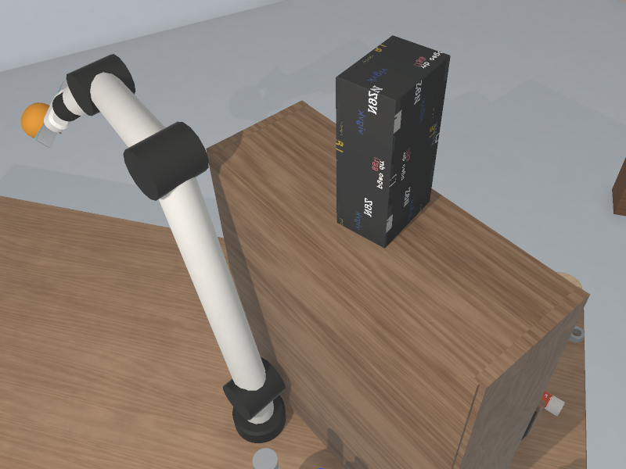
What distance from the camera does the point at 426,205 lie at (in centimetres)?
68.0

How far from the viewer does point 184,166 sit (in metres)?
0.683

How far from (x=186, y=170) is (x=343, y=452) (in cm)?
49.8

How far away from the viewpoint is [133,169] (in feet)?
2.272

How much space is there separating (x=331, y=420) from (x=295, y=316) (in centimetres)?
19.6

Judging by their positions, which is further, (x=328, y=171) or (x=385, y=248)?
(x=328, y=171)

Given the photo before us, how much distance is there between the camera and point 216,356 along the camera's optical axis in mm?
1106

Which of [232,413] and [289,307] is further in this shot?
[232,413]

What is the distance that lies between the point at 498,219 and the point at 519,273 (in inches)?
78.78

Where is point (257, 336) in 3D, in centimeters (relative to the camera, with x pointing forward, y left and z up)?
(97.8, 8.7, -16.1)

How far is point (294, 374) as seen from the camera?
924 mm

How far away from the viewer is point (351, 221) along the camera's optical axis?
647 millimetres

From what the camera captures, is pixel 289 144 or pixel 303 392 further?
pixel 303 392

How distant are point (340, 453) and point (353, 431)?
0.116 metres

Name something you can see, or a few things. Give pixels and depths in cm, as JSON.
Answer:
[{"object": "box", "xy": [388, 137], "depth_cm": 53.8}, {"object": "nut", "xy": [579, 338], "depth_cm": 109.1}]

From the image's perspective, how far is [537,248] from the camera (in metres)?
2.413

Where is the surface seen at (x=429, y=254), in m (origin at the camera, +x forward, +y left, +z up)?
(0.632, -0.118, -0.020)

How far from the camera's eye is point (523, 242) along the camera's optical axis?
2.438 metres
